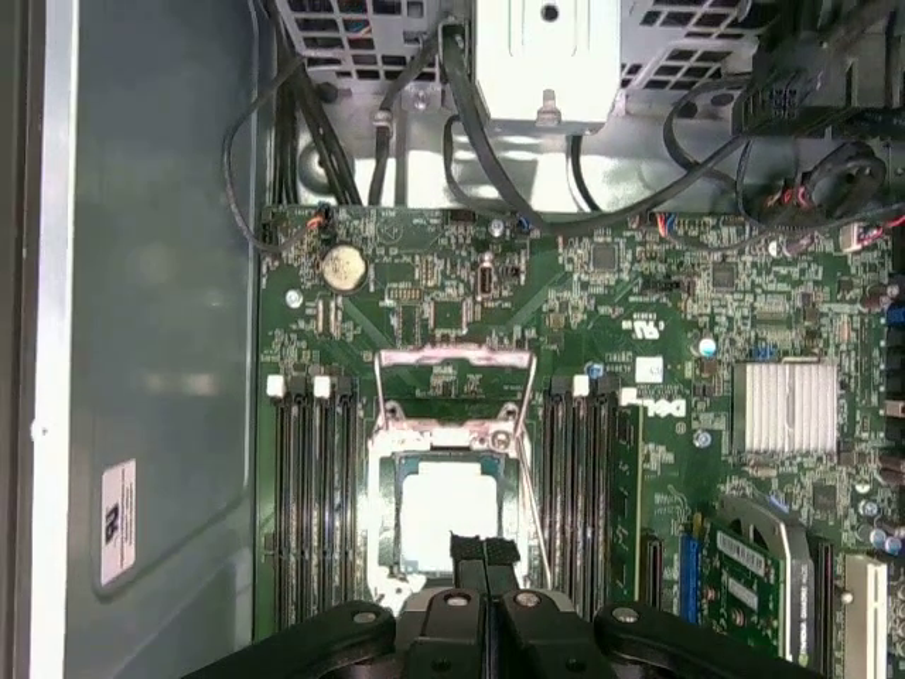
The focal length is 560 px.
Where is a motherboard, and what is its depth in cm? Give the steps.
Pixel: (422, 317)
Opposite edges: (256, 418), (889, 457)
Size in pixels = sqrt((889 - 256)**2 + (457 - 418)**2) = 634 px
Real size ~ 30.5 cm
Distance from the camera = focal length * real size / size in pixels = 560 * 30.5 / 634 = 26.9 cm
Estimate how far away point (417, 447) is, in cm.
26.2
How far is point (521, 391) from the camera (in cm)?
26.7
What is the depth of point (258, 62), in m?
0.257
